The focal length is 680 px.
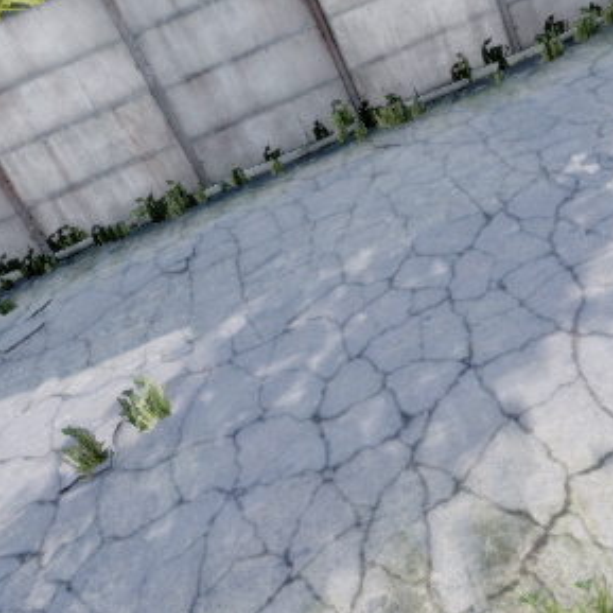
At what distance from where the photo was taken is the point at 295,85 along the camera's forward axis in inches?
431

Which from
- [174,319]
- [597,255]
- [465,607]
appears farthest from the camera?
[174,319]

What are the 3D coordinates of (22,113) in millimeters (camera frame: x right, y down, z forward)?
(-4478, -3146, 11124)

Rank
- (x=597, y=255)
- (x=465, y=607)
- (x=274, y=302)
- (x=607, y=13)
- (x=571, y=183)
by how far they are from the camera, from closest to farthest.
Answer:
1. (x=465, y=607)
2. (x=597, y=255)
3. (x=571, y=183)
4. (x=274, y=302)
5. (x=607, y=13)

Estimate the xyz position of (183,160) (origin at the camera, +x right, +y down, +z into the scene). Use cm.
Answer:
(-204, -252, 1156)

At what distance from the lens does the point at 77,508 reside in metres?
6.25

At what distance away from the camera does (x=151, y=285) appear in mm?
9418

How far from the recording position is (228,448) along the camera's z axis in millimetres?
5936

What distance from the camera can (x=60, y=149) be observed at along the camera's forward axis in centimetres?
1143

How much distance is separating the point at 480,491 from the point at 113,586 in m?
2.62

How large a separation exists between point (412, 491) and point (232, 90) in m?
8.08

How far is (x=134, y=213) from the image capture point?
1162 cm

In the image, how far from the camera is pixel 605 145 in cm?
703

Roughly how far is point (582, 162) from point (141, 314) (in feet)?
18.1

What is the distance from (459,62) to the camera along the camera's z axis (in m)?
10.7

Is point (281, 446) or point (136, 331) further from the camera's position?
point (136, 331)

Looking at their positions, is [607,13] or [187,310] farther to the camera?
[607,13]

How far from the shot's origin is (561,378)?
4778mm

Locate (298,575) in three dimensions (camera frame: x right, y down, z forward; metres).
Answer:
(-0.01, 1.58, 4.62)

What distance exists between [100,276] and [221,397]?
4.71 m

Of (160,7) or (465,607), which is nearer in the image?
(465,607)

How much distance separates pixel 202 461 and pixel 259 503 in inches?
34.2

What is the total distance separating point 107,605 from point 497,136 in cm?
644
